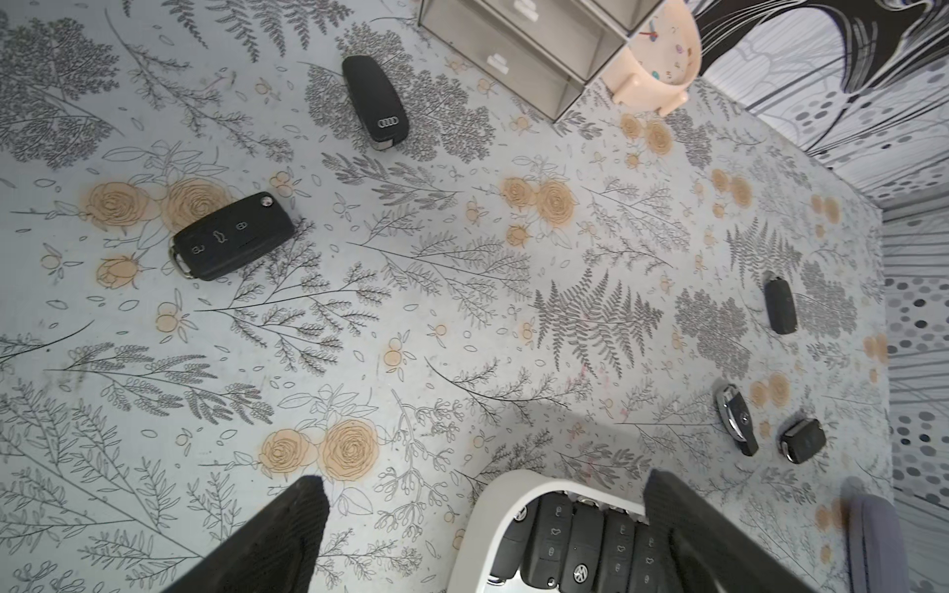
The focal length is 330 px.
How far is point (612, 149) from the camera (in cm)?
36.1
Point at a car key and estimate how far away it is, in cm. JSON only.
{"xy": [584, 542], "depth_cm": 27.4}
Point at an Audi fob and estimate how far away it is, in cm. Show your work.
Location: (373, 95)
Edges: (354, 108), (395, 90)
Apparent size = √((395 − 354)² + (108 − 90)²) = 45 px
Physical size ≈ 3.4 cm
Distance from the camera = focal length × physical size / apparent size = 330 × 3.4 / 45 = 24.9 cm
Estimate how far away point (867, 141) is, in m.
0.505
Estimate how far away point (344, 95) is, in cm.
26.4
